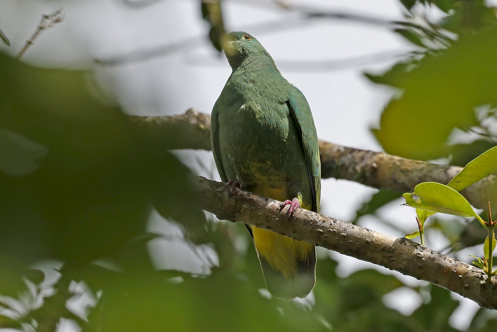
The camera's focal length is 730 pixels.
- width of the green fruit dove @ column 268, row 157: 5 inches.
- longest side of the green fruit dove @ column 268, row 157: 12 inches.
